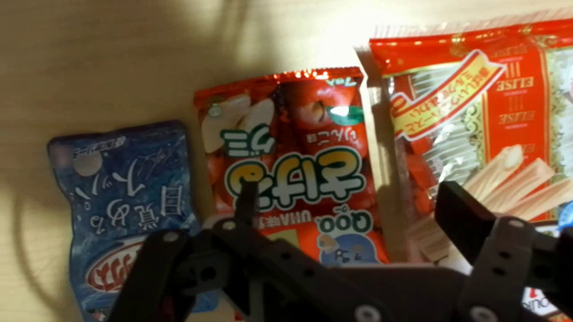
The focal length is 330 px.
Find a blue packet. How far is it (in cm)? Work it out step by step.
Position in the image: (130, 188)
Edges: (72, 230), (194, 213)
Apparent size = sqrt((194 - 72)**2 + (230 - 213)**2) = 123 px
Physical size ~ 7.5 cm
Distance = focal length * physical size / apparent size = 330 * 7.5 / 123 = 20.1 cm
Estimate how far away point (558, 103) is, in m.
0.176
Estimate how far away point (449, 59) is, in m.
0.176
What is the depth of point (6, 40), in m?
0.191
